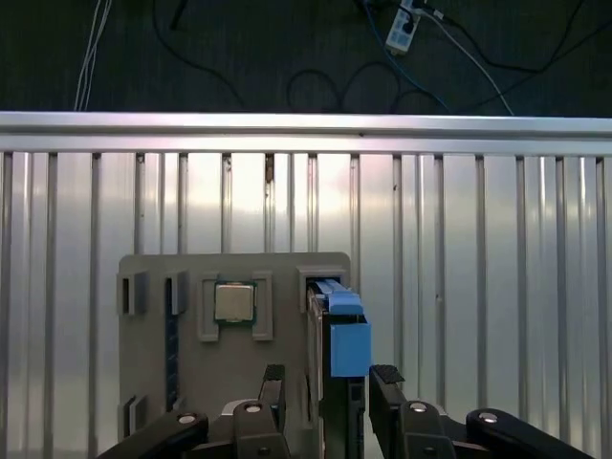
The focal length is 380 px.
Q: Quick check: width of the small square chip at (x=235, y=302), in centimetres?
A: 3.3 cm.
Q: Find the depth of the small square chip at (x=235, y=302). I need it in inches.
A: 12.8 in.
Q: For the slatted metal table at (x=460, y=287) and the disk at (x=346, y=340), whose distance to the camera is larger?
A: The slatted metal table.
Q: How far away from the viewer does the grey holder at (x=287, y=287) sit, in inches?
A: 13.4 in.
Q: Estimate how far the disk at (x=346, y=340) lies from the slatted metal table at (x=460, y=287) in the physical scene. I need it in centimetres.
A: 20.6 cm.
